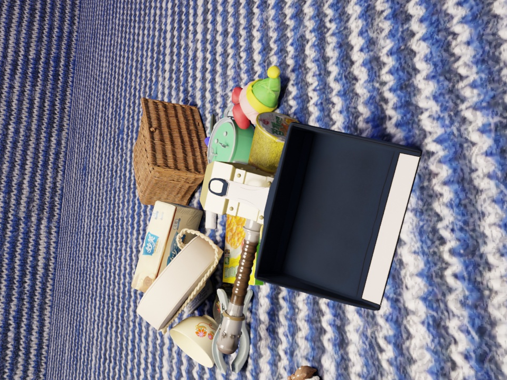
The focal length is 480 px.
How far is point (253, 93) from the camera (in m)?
0.914
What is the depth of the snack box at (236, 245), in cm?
99.3
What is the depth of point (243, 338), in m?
0.939
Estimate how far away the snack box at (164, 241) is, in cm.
114.7
